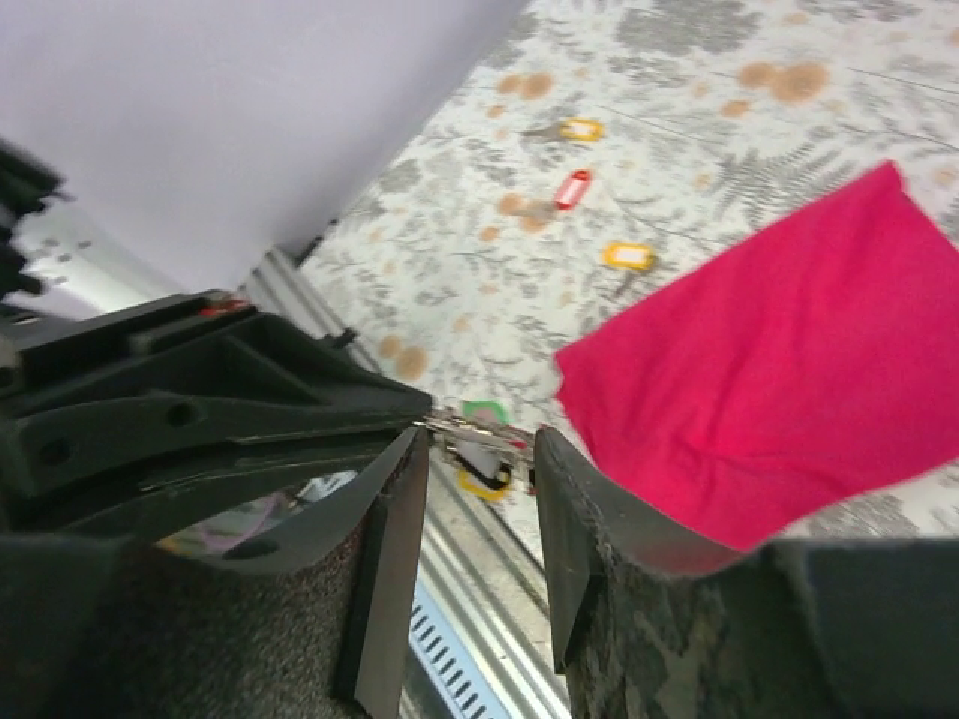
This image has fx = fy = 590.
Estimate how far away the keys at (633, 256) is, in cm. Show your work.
Real size ≈ 5.0 cm
Edge pixels: (603, 251), (655, 260)
Apparent size = √((655 − 603)² + (260 − 251)²) = 53 px
Depth = focal length × real size / apparent size = 590 × 5.0 / 53 = 55.7 cm
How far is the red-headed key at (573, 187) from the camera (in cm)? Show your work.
Real size ≈ 5.1 cm
Edge pixels: (560, 210), (585, 169)
Apparent size = √((585 − 560)² + (210 − 169)²) = 48 px
Depth = focal length × real size / apparent size = 590 × 5.1 / 48 = 62.7 cm
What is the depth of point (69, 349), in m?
0.174
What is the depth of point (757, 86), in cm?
54.1
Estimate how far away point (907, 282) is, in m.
0.409
